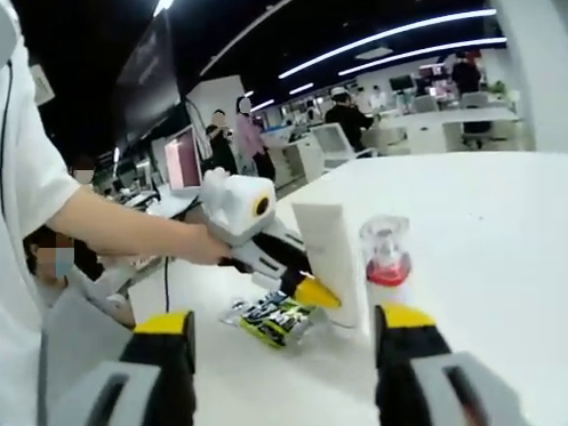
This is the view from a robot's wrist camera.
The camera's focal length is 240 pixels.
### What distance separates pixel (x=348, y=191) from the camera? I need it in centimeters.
79.6 cm

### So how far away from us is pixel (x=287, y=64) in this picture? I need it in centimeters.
472.0 cm

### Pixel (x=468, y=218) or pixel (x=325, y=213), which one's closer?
Pixel (x=325, y=213)

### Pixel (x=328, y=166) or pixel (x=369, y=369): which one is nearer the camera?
Pixel (x=369, y=369)

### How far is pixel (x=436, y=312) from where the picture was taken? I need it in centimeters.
24.9 cm

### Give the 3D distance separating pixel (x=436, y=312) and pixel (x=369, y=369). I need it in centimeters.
11.7 cm

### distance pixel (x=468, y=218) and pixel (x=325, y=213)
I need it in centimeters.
39.6 cm

